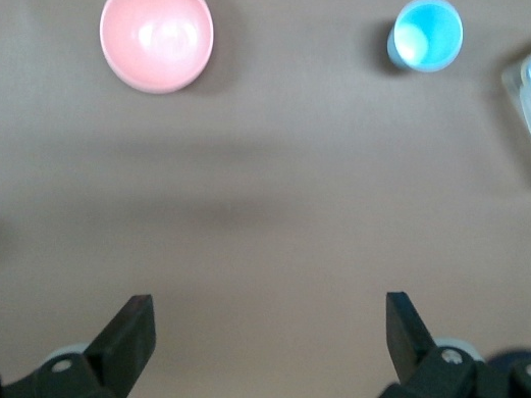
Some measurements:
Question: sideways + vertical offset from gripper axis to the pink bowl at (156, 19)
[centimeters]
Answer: Left 16.5 centimeters, then up 19.0 centimeters.

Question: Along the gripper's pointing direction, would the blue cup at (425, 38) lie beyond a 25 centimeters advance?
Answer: Yes.

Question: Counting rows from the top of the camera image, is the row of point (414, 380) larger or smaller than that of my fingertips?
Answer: Larger.

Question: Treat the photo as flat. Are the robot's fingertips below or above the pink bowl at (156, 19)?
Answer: Below.

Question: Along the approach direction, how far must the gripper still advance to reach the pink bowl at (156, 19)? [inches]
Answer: 14.2 inches.

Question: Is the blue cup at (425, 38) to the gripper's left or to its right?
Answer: Right.

